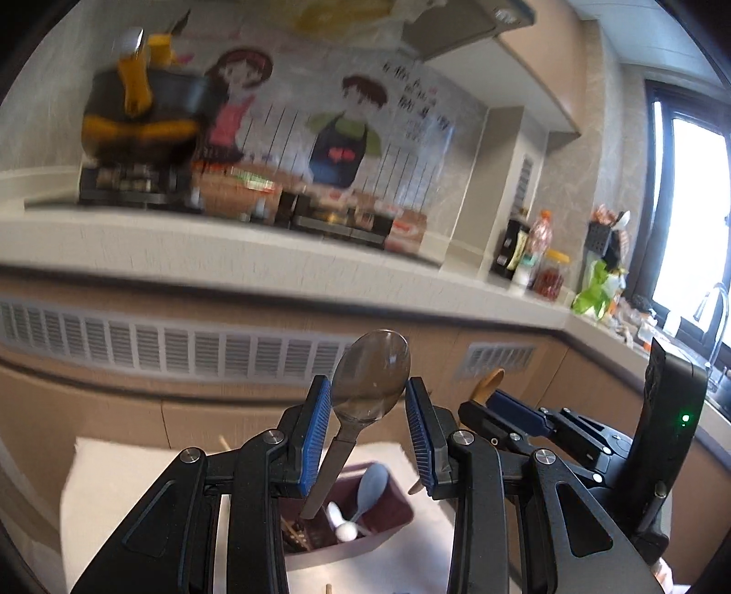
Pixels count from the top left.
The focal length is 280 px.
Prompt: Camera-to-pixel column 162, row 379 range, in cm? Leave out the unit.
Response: 26.6

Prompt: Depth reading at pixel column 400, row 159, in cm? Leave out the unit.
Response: 84.3

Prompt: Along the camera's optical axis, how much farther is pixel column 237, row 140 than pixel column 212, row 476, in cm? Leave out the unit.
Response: 56.1

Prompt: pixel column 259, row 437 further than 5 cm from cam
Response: yes

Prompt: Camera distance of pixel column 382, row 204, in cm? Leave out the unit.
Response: 88.8

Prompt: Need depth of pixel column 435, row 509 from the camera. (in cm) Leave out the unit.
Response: 34.9

